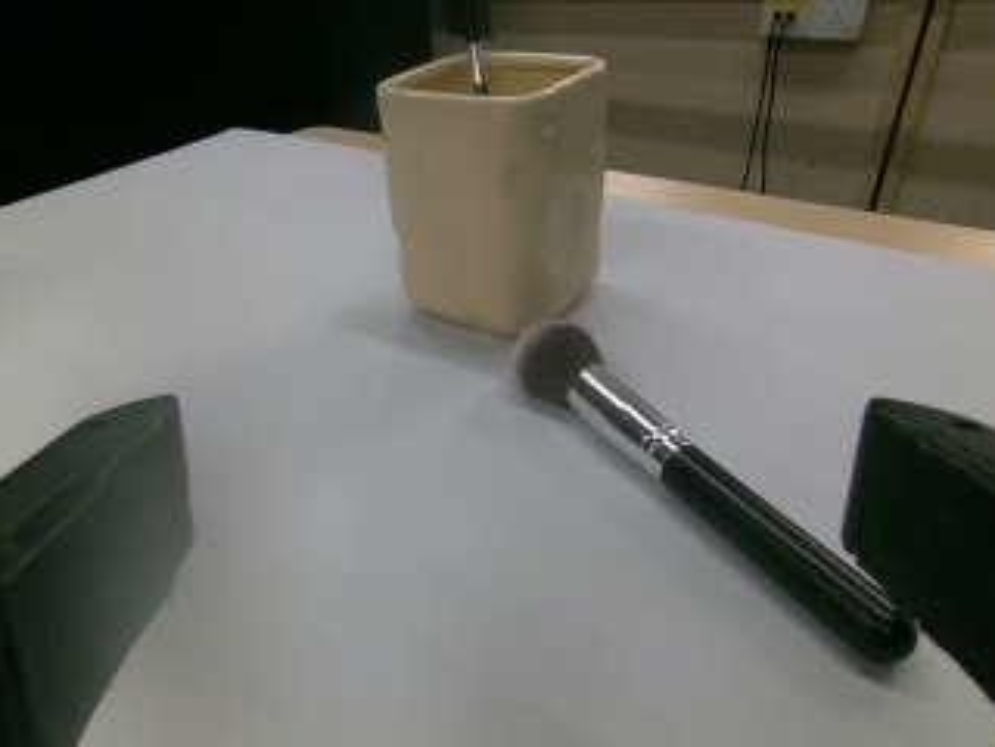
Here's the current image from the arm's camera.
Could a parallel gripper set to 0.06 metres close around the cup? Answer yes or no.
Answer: no
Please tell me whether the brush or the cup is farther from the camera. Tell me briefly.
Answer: The cup is further away.
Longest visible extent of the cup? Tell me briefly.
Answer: Approximately 0.137 metres.
